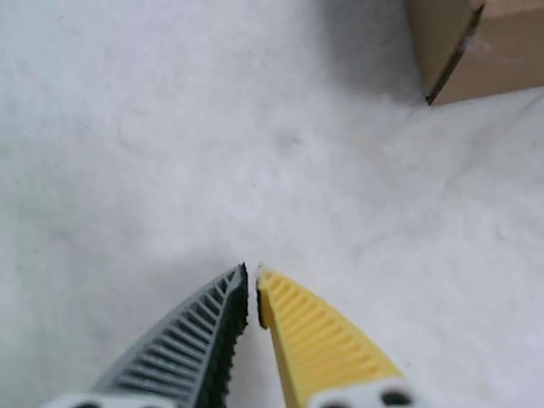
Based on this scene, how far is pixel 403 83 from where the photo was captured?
16.7 centimetres

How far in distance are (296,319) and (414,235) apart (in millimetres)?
76

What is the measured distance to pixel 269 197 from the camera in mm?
171

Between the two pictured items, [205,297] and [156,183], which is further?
[156,183]

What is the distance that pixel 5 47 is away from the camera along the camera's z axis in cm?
20.6

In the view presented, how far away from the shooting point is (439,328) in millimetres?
153

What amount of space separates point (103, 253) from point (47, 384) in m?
0.07

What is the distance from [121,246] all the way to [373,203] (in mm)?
117

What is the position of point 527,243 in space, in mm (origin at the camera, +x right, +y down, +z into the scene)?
(99, 15, 150)

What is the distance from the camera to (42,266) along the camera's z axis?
187 mm

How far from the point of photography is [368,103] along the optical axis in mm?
168

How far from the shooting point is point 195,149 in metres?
0.18

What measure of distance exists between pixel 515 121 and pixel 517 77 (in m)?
0.02

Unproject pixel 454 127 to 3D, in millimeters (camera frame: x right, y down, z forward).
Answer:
(75, -32, 160)

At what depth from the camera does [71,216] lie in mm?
187

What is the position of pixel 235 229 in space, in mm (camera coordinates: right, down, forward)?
(-17, 11, 172)

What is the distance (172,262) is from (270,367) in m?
0.06

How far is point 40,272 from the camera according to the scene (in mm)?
186

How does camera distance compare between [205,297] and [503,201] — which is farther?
[503,201]

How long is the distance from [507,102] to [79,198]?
0.647 ft
